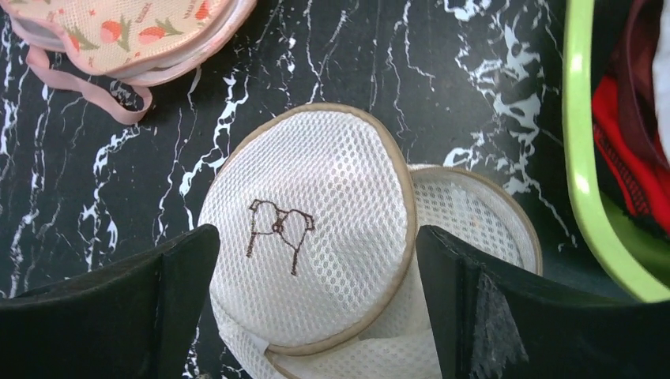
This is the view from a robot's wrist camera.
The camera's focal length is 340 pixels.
Question: Looking at the image, is the green basket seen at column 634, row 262 situated on the gripper's left or right? Reply in plain English.
Answer: I'd say right.

Question: Estimate the left/right move needed to align the gripper with the bag seen at column 141, row 43. (in cm) Reply in plain English.
Answer: Roughly 15.1 centimetres left.

Question: The bag seen at column 141, row 43: how far in front of the fingers, along the direction the hand points in cm? Reply in plain English.
Answer: The bag seen at column 141, row 43 is 19.8 centimetres ahead.

Question: Depth of the green basket from the viewer in cm? Reply in plain English.
Answer: The green basket sits about 12.3 centimetres away.

